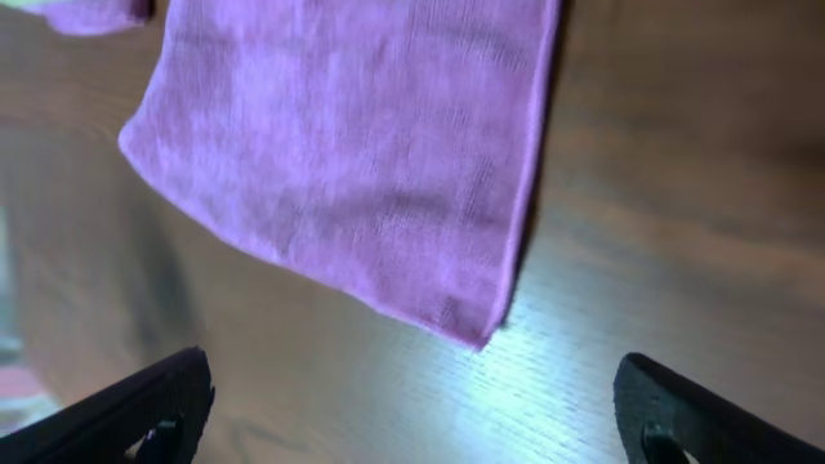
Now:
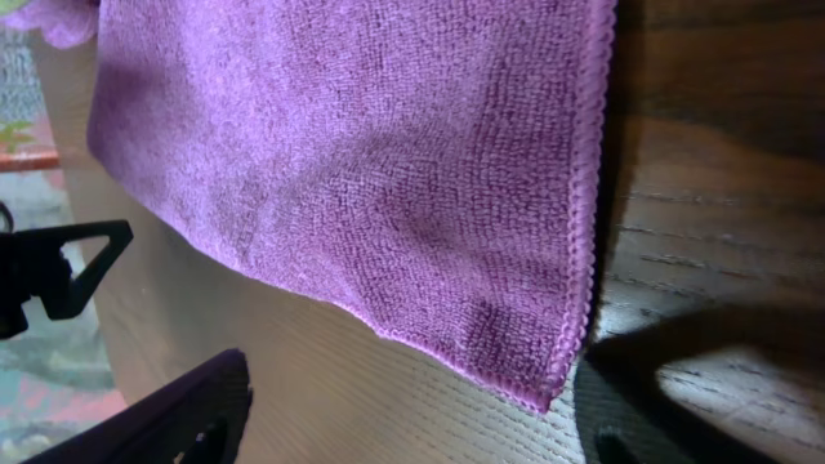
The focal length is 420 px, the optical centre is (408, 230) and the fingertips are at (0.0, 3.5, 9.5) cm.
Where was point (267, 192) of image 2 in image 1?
[302, 211]
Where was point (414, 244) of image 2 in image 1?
[417, 261]
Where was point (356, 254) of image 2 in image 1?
[378, 262]
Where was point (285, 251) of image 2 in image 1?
[324, 254]
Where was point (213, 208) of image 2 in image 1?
[248, 213]
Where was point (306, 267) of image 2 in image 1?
[335, 266]
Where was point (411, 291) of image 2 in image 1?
[407, 287]
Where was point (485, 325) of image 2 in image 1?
[450, 308]
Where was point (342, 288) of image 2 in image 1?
[357, 281]
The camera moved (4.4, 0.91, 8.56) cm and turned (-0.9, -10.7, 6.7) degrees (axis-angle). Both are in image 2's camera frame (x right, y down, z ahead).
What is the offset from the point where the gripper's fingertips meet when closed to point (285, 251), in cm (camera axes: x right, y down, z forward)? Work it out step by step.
In image 1: (324, 254)
Lens distortion: small
Corrected for the turn = (324, 254) rotated by (0.9, 10.7, -6.7) degrees = (406, 252)
Shift in x = 406 - 285 = 121 px
Pixels from centre = 406 - 408 = -2 px
Depth = (focal length * move right - pixels from centre * move ahead) / shift = (420 * 4.4 - (-2) * 8.56) / 121 = (1848 - (-17.12)) / 121 = 1865.12 / 121 = 15.4 cm
Right of the camera = (x - centre x) * depth / focal length = (285 - 408) * 15.4 / 420 = -4.5 cm
Down from the camera = (y - centre y) * depth / focal length = (251 - 230) * 15.4 / 420 = 0.8 cm
From the fingertips = (right, down, depth) - fingertips = (-4.5, 0.8, 15.4) - (0.0, 3.5, 9.5) = (-4.5, -2.7, 5.9) cm
Would closing now pinch that exact spot? no
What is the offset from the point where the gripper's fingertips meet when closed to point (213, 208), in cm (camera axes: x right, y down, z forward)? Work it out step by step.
In image 1: (248, 213)
Lens distortion: small
Corrected for the turn = (248, 213) rotated by (0.9, 10.7, -6.7) degrees = (331, 221)
Shift in x = 331 - 213 = 118 px
Pixels from centre = 331 - 408 = -77 px
Depth = (focal length * move right - pixels from centre * move ahead) / shift = (420 * 4.4 - (-77) * 8.56) / 118 = (1848 - (-659.12)) / 118 = 2507.12 / 118 = 21.2 cm
Right of the camera = (x - centre x) * depth / focal length = (213 - 408) * 21.2 / 420 = -9.8 cm
Down from the camera = (y - centre y) * depth / focal length = (208 - 230) * 21.2 / 420 = -1.1 cm
From the fingertips = (right, down, depth) - fingertips = (-9.8, -1.1, 21.2) - (0.0, 3.5, 9.5) = (-9.8, -4.6, 11.7) cm
Would closing now pinch that exact spot? no
